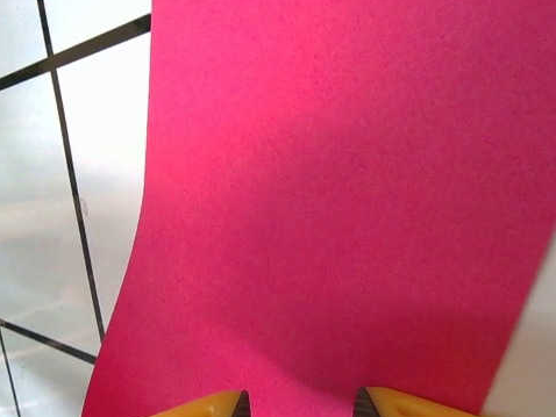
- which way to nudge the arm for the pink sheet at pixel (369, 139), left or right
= right
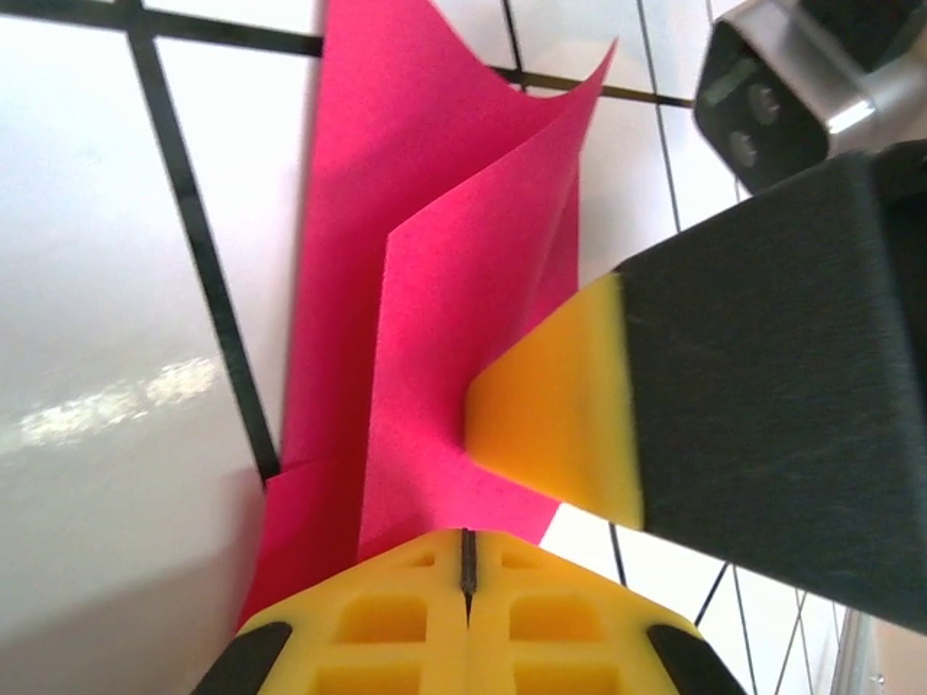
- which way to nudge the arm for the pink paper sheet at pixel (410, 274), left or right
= left
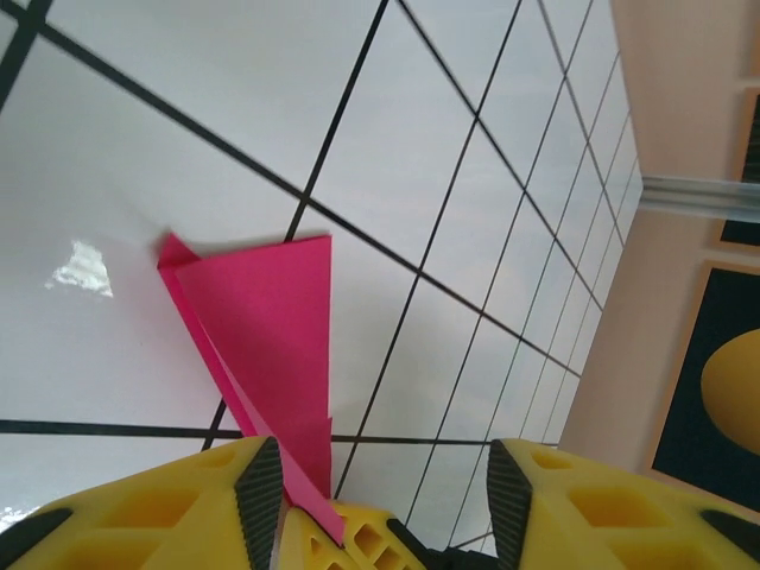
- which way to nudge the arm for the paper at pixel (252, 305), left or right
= left
